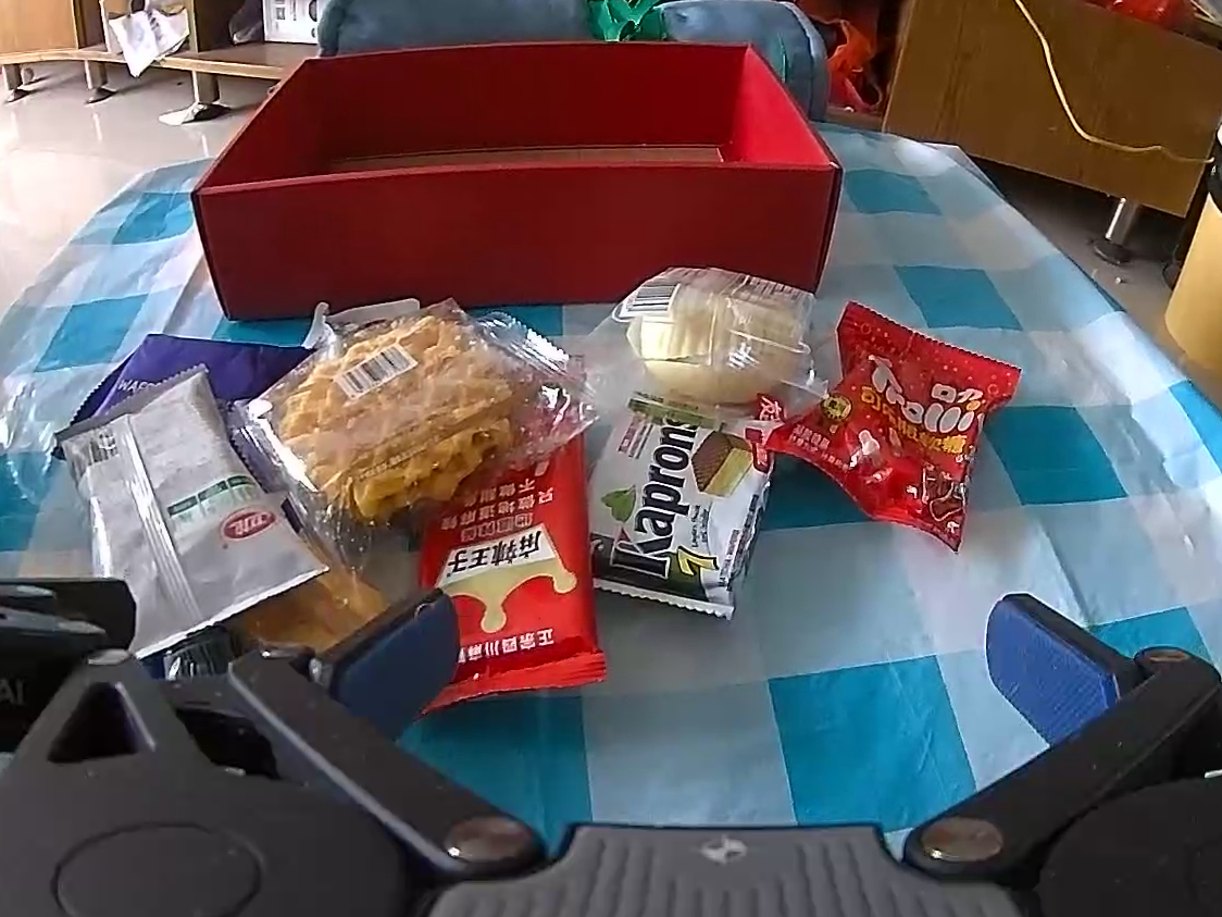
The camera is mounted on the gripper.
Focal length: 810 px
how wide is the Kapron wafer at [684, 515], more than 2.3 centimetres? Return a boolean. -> True
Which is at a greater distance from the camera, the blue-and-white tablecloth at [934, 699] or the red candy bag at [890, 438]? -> The red candy bag.
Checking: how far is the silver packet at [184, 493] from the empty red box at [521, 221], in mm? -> 178 millimetres.
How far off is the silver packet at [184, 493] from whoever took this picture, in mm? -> 213 millimetres.
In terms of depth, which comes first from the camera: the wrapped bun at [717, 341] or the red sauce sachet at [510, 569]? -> The red sauce sachet.
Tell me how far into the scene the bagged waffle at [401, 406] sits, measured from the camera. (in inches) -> 9.9 inches.
